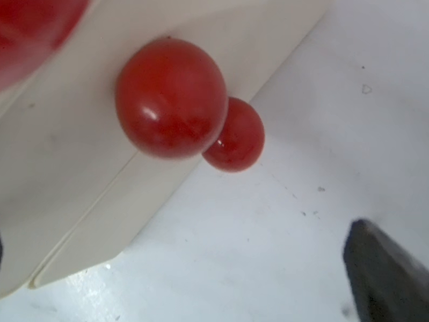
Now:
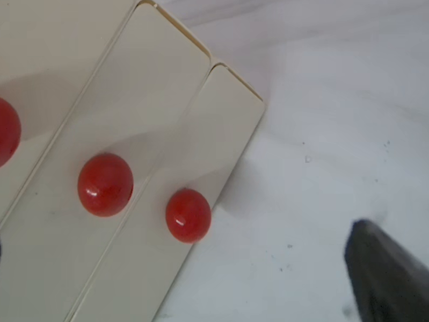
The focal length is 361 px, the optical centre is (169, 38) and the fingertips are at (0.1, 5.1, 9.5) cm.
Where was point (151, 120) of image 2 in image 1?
out of view
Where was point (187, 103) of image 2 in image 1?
out of view
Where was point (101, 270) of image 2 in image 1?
[98, 202]
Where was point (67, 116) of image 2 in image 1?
out of view
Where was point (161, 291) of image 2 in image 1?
[151, 209]
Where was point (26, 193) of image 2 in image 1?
[18, 102]
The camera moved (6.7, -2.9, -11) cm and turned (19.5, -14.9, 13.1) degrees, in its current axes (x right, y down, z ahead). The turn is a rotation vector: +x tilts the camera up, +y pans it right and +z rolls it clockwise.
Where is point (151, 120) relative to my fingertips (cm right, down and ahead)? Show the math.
In image 1: out of view, so can't triangulate
Depth by eye ≈ 22.2 cm
Right of the camera ≈ -1.1 cm
Down from the camera ≈ 4.7 cm
From the fingertips = (right, down, depth) − fingertips = (-1.1, 4.7, 22.2) − (0.1, 5.1, 9.5) = (-1.2, -0.4, 12.7) cm
Would the fingertips close on that exact spot? no
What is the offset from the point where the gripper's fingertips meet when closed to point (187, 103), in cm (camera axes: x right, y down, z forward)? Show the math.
In image 1: out of view, so can't triangulate
Depth by eye ≈ 23.7 cm
Right of the camera ≈ 1.2 cm
Down from the camera ≈ 3.9 cm
From the fingertips = (right, down, depth) − fingertips = (1.2, 3.9, 23.7) − (0.1, 5.1, 9.5) = (1.1, -1.2, 14.2) cm
Would the fingertips close on that exact spot? no
